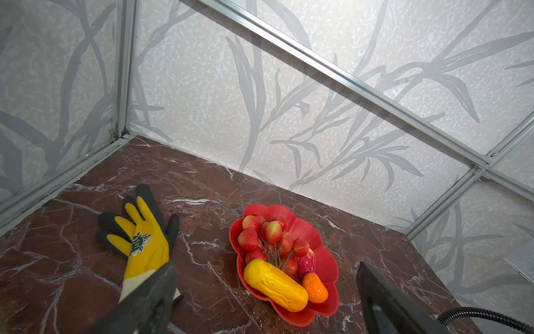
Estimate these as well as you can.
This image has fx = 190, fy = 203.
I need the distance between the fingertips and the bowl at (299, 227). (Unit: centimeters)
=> It measures 42.3 cm.
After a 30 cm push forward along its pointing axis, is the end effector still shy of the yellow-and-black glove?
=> nope
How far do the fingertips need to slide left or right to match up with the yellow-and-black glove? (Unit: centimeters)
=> 20.0 cm to the left, approximately.
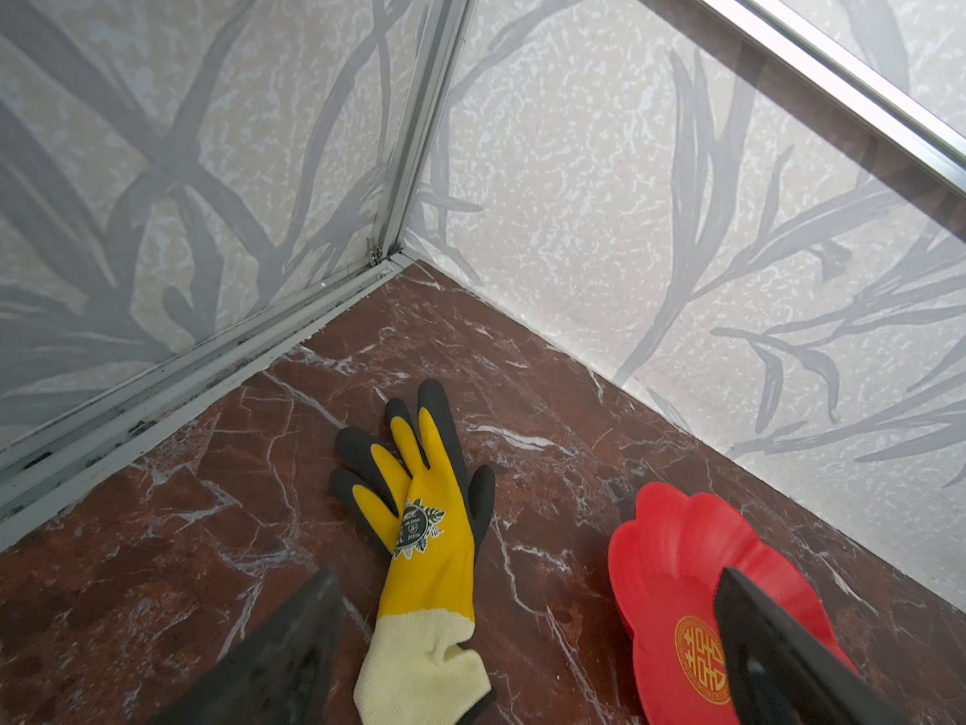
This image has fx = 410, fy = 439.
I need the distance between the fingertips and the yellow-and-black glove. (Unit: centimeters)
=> It measures 20.2 cm.
